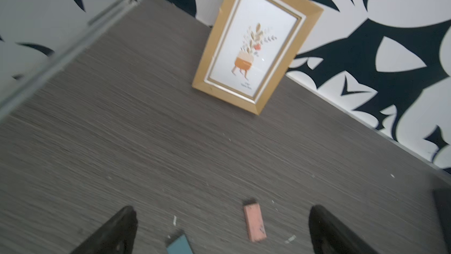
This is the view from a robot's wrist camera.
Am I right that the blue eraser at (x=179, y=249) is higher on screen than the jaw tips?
No.
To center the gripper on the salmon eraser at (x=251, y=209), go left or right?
Right.
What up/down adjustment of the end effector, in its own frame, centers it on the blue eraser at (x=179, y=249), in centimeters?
Down by 15.5 cm.
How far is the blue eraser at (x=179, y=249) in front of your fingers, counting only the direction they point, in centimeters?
6.8 cm.
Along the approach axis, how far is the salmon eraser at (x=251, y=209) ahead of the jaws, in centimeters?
12.7 cm.
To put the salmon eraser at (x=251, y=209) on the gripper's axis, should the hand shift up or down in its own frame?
Down.
